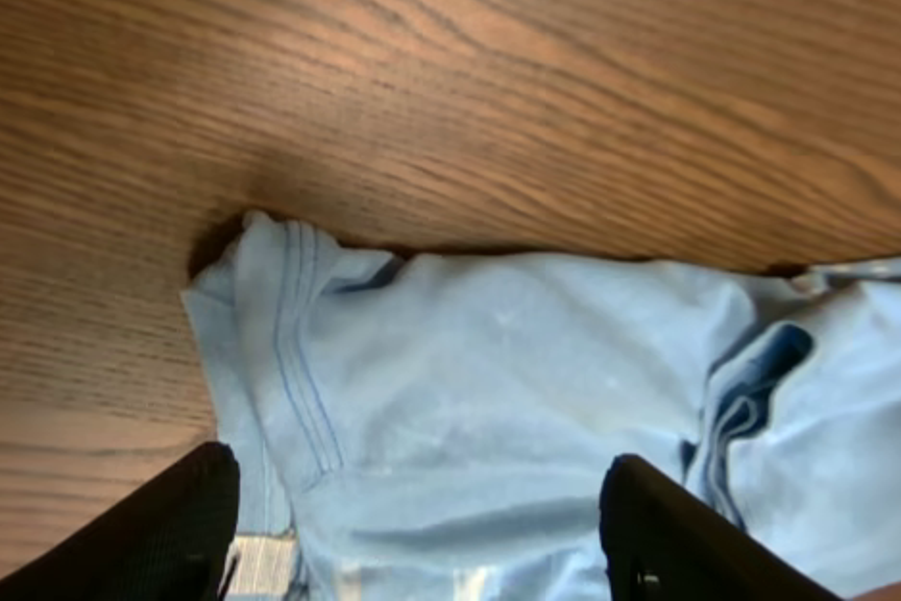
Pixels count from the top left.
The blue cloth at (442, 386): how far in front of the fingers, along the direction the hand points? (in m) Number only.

0.118

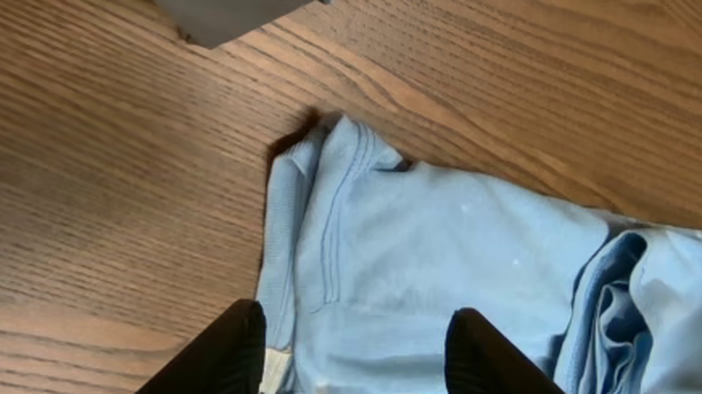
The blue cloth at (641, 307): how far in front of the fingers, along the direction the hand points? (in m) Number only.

0.196

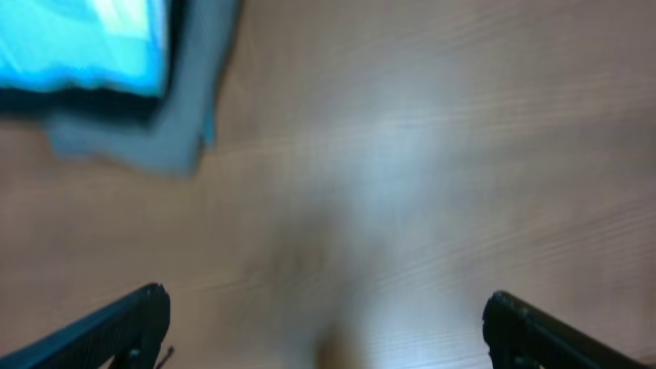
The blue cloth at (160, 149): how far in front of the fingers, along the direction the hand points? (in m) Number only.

0.306

